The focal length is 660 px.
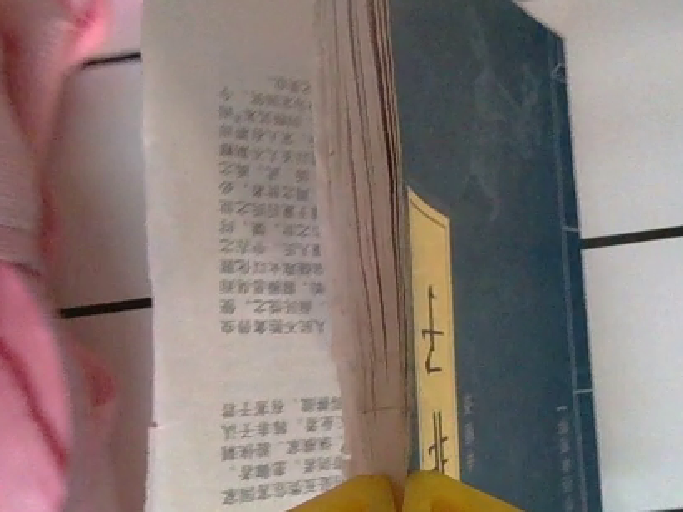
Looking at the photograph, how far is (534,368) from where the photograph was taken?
209 mm

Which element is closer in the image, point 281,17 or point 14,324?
point 14,324

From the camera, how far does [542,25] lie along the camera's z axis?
24.9 centimetres

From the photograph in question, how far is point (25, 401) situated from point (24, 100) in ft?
0.380

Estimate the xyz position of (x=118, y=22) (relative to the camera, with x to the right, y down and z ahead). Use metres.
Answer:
(-0.090, -0.095, 0.273)

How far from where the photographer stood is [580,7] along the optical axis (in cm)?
24.9

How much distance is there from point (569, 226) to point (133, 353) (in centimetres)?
17.2

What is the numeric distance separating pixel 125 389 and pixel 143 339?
2.0 centimetres

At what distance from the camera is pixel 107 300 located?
0.261 meters

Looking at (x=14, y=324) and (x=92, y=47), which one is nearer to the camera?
(x=14, y=324)

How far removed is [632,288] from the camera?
0.234 metres

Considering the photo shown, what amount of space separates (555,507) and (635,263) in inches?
3.62

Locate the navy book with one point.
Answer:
(491,246)

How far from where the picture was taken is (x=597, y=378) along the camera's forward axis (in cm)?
23.2

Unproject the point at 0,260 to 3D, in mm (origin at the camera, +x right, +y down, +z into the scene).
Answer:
(-110, 1, 219)

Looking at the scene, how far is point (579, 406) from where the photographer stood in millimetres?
229

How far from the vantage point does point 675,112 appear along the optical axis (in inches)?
9.44
